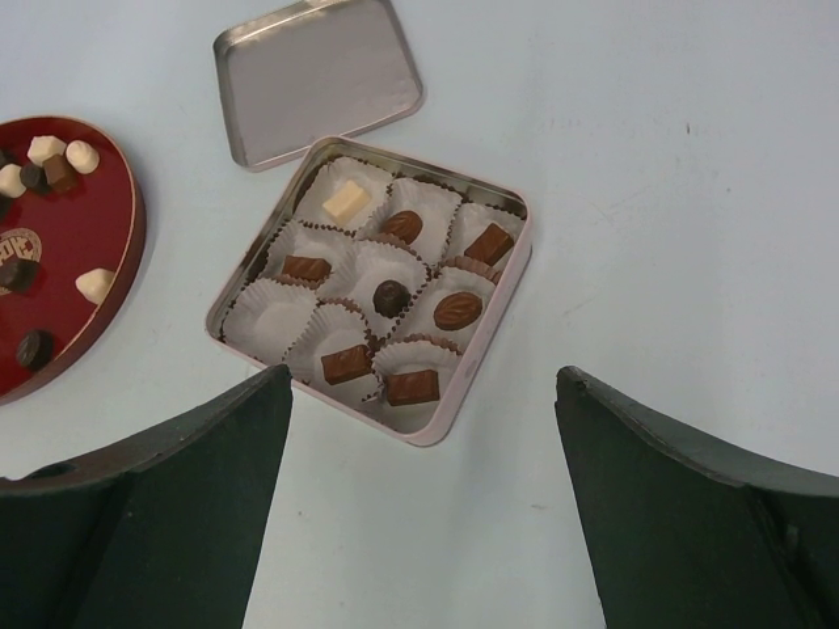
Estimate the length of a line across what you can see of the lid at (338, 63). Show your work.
Real size ≈ 18.7 cm
Edges: (224, 107), (404, 39)
Size in the image = √((404 − 224)² + (107 − 39)²) = 192 px
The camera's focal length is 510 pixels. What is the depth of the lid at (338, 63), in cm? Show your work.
Depth = focal length × real size / size in the image = 510 × 18.7 / 192 = 49.7 cm
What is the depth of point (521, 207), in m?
0.35
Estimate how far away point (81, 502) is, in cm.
6.0
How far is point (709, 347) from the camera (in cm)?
34.1
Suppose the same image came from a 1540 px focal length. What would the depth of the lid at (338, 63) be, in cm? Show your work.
Depth = focal length × real size / size in the image = 1540 × 18.7 / 192 = 150.0 cm
